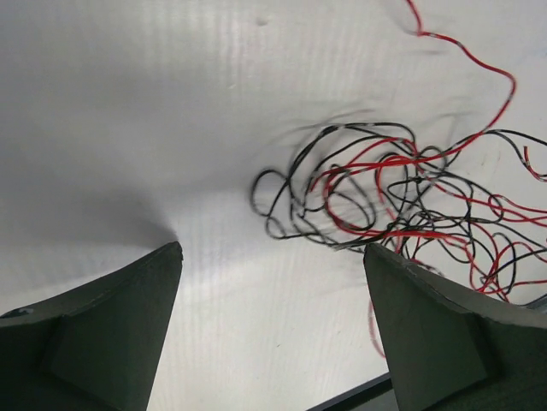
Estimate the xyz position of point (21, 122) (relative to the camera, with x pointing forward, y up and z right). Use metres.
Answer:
(0.103, 0.027, -0.079)

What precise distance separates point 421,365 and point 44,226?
134mm

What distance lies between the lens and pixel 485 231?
27.4cm

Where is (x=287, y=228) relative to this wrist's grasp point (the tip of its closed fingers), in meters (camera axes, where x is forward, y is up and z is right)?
(0.026, 0.008, 0.008)

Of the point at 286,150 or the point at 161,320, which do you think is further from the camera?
the point at 286,150

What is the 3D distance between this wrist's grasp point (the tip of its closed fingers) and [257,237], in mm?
22

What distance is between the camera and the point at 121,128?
0.116m

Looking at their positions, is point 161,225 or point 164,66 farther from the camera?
point 161,225

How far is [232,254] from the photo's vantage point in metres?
0.168

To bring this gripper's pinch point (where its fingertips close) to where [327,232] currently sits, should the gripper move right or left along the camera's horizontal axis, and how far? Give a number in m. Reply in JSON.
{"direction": "right", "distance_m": 0.031}

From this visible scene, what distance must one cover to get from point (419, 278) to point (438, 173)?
0.434 ft

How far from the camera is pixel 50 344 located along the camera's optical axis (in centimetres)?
6.4

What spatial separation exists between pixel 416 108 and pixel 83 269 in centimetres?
17.4

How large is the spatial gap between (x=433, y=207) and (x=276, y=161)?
0.430ft

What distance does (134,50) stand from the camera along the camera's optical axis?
0.106 m

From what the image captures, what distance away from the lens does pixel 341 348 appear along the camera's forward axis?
0.270 metres

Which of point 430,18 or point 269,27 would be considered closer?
point 269,27

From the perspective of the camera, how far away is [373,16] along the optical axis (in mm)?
136

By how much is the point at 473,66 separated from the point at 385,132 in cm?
6.0

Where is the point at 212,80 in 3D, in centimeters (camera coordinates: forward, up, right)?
(12.1, 4.7, -2.3)

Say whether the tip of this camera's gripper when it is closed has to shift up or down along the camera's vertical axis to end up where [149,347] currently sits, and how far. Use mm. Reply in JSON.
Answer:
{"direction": "down", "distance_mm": 28}

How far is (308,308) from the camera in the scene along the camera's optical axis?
22.2cm

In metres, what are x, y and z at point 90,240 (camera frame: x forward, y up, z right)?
(0.132, -0.012, -0.073)

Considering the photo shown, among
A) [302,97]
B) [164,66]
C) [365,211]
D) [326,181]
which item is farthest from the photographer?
[365,211]

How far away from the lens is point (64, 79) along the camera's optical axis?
10.2 centimetres

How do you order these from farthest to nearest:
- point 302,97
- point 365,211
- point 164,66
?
point 365,211
point 302,97
point 164,66

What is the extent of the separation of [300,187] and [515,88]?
149mm
